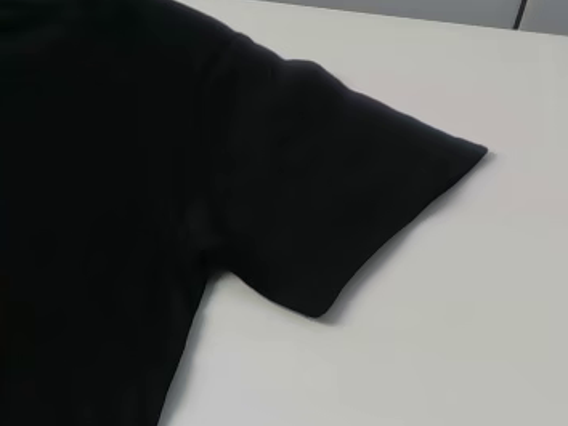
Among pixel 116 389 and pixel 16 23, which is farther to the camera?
pixel 16 23

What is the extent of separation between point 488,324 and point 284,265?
0.345 feet

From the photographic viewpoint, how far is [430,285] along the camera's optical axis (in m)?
0.499

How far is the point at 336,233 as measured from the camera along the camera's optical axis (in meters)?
0.519

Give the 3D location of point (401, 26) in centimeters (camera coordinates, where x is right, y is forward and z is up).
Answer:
(8.0, 68.6, 12.7)

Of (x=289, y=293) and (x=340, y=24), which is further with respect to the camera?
(x=340, y=24)

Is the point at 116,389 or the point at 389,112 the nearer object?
the point at 116,389

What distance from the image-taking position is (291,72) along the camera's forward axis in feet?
2.033

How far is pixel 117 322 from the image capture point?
46.0cm

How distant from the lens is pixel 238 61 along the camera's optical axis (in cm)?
62.3

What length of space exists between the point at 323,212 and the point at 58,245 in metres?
0.142

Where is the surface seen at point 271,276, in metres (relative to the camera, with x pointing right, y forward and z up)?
(-0.006, 0.492, -0.032)

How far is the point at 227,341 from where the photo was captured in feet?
1.497

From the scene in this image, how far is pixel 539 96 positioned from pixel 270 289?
0.247 m

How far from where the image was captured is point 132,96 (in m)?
0.588

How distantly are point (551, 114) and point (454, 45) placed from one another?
0.291ft

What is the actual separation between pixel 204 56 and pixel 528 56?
216mm

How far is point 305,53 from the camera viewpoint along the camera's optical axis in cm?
63.8

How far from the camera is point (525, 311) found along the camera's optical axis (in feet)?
1.624

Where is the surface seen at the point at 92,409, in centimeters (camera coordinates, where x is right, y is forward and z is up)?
(-8.4, 42.4, -8.7)

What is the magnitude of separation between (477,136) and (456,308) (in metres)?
0.141
